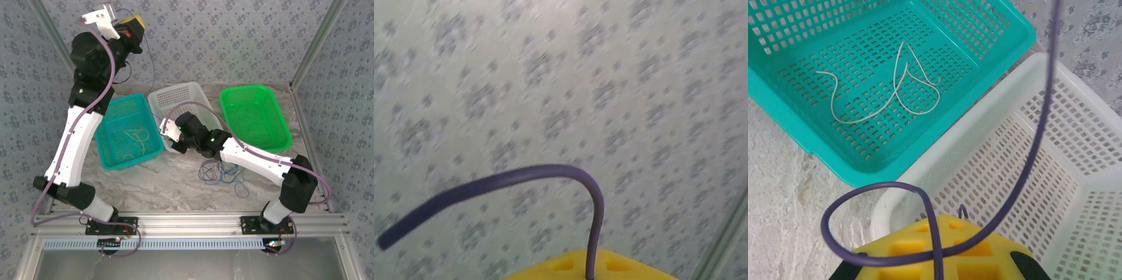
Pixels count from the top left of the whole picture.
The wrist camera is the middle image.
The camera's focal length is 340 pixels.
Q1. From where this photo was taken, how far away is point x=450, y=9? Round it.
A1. roughly 39 centimetres

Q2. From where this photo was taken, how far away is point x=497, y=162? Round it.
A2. roughly 48 centimetres

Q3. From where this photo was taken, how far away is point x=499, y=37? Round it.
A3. roughly 42 centimetres

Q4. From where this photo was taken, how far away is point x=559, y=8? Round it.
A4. roughly 44 centimetres

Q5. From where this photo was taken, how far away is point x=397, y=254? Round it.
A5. roughly 47 centimetres

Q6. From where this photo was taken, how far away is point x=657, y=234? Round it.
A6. roughly 70 centimetres

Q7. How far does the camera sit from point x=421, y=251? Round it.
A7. roughly 48 centimetres

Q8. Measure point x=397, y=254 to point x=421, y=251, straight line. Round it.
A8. roughly 3 centimetres

